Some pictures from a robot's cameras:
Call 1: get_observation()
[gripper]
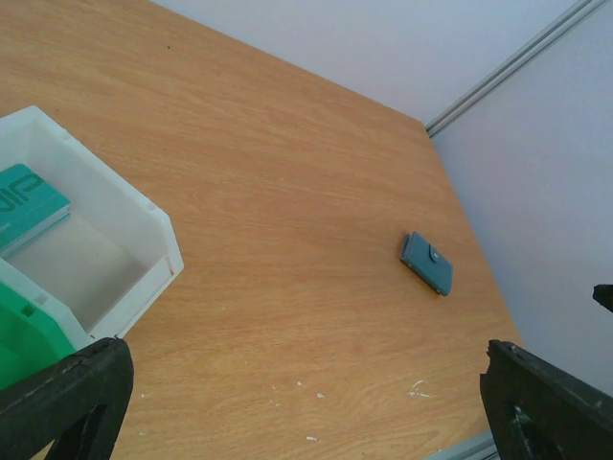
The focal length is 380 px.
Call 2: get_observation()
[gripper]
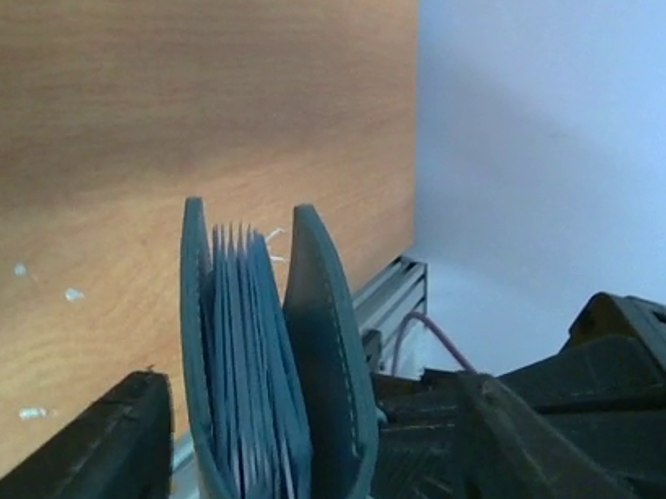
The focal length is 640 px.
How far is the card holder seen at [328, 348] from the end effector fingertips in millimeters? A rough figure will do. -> 17mm
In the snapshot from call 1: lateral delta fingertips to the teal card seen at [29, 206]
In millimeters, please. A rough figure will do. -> 236mm left
